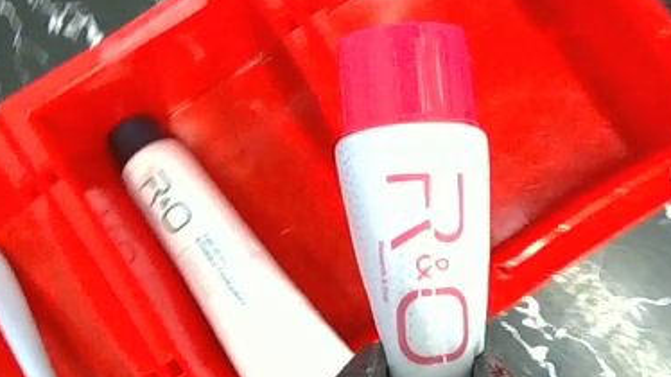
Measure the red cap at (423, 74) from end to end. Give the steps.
Actual size ≈ 2.5 cm
Edges: (341, 81), (471, 70)
Size in the image = √((471 − 341)² + (81 − 70)²) = 130 px
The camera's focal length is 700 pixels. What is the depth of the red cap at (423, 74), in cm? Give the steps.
Distance = focal length × actual size / size in the image = 700 × 2.5 / 130 = 13.5 cm
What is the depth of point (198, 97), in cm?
34.6
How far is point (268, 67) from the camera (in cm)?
34.5
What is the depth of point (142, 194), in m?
0.313
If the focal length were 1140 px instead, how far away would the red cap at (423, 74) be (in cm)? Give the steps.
Distance = focal length × actual size / size in the image = 1140 × 2.5 / 130 = 21.9 cm
